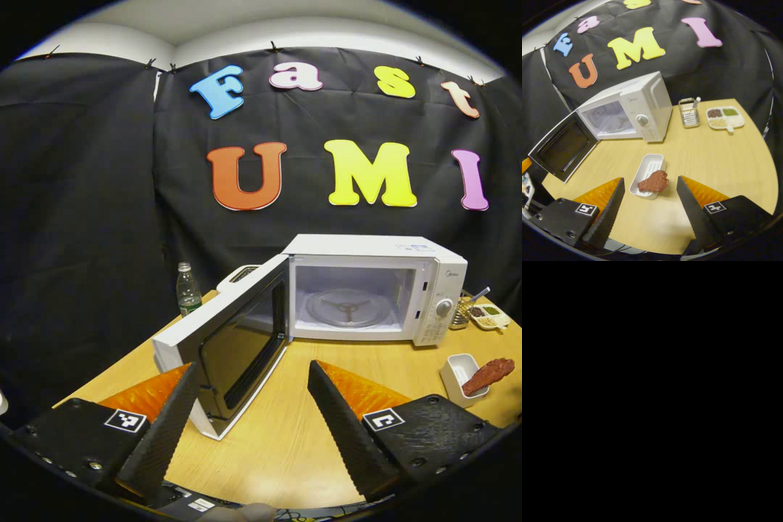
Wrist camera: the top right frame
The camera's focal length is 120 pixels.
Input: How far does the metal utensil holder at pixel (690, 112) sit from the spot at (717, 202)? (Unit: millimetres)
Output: Around 455 millimetres.
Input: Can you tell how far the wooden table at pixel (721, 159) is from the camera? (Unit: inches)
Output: Around 11.8 inches.
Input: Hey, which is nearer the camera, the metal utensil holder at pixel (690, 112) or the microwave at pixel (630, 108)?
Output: The microwave.
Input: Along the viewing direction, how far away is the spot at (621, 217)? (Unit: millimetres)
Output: Around 224 millimetres.
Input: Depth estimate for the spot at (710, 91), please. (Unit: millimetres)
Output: Around 654 millimetres.
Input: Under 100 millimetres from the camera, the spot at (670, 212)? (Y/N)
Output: N.
